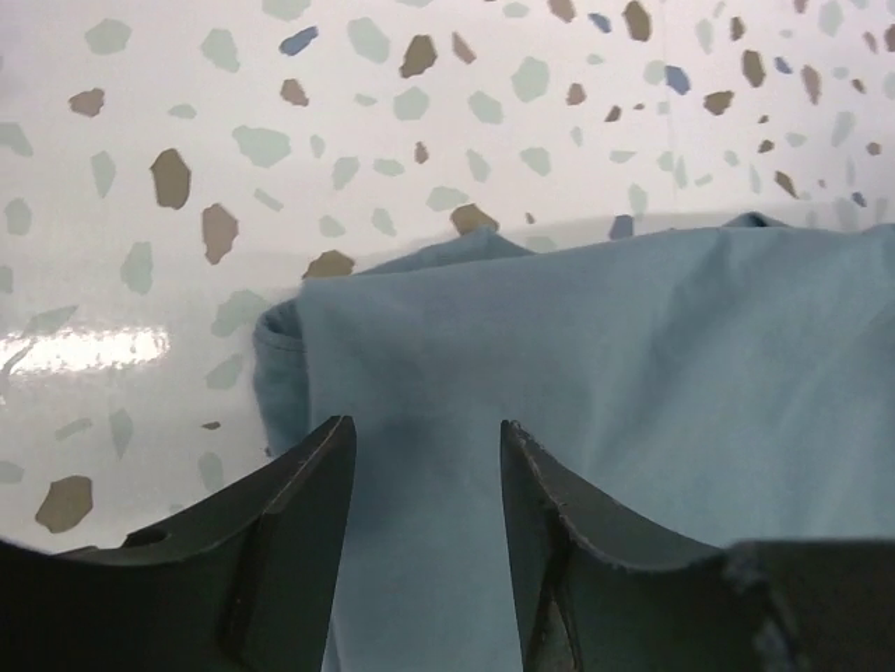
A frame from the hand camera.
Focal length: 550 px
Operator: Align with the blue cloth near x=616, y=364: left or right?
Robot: right
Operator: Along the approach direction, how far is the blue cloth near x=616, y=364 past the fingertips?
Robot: 5.2 cm
